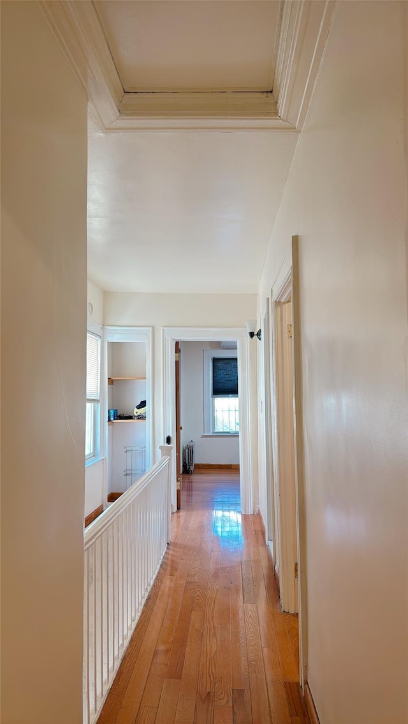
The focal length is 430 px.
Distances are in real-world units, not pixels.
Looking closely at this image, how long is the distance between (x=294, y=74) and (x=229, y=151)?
0.62 meters

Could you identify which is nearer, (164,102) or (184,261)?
(164,102)

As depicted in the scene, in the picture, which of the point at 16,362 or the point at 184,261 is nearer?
the point at 16,362

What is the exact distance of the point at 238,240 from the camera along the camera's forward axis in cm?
335

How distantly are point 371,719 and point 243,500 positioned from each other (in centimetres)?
397

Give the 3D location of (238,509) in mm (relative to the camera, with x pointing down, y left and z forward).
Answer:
(1744, -404, 5086)

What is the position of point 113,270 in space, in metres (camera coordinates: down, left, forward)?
(-0.89, 0.88, 4.18)

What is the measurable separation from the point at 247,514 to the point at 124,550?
110 inches

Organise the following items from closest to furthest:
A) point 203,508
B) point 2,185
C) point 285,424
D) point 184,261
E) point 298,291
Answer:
point 2,185, point 298,291, point 285,424, point 184,261, point 203,508

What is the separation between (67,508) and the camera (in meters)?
1.35

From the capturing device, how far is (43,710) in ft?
3.69

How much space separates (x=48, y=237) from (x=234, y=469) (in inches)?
270

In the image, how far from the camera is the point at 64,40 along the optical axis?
4.27 ft

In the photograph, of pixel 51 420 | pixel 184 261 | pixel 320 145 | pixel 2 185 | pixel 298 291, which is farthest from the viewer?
pixel 184 261

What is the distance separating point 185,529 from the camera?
4.36 m

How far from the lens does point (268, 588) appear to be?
303 cm

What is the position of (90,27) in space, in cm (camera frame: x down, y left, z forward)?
(-105, 36, 134)

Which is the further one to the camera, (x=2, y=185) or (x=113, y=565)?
(x=113, y=565)

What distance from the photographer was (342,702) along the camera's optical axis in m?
1.27

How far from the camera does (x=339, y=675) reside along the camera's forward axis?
131 cm

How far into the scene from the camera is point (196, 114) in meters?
1.73

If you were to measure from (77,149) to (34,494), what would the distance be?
1133 millimetres

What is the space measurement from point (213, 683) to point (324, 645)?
847mm
